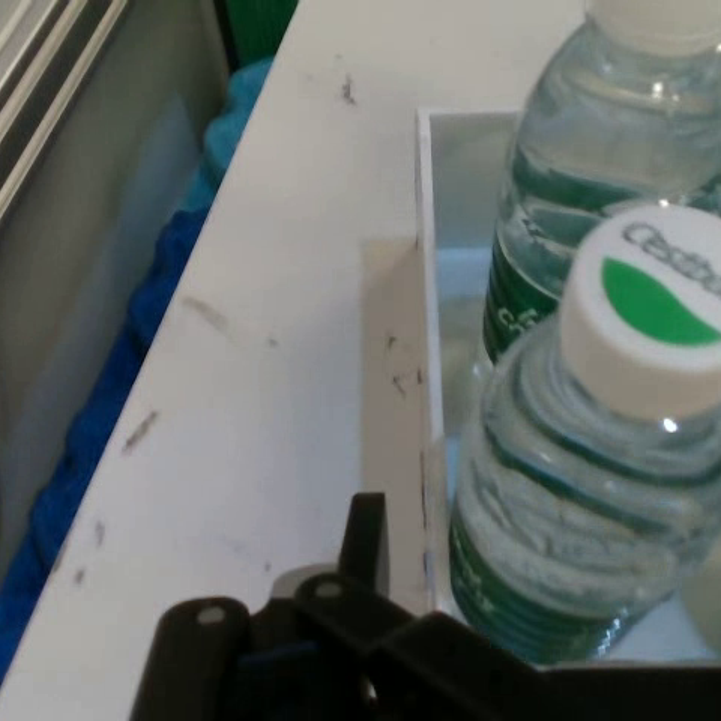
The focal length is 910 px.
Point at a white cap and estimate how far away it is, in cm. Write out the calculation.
Position in the image: (669, 304)
Edges: (631, 416), (702, 212)
Size in the image = √((702 − 631)² + (416 − 212)²) = 216 px
Physical size ≈ 3.5 cm
Distance = focal length × physical size / size in the image = 910 × 3.5 / 216 = 14.7 cm
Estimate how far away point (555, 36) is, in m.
0.434
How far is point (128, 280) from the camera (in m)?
0.766
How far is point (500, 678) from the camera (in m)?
0.102
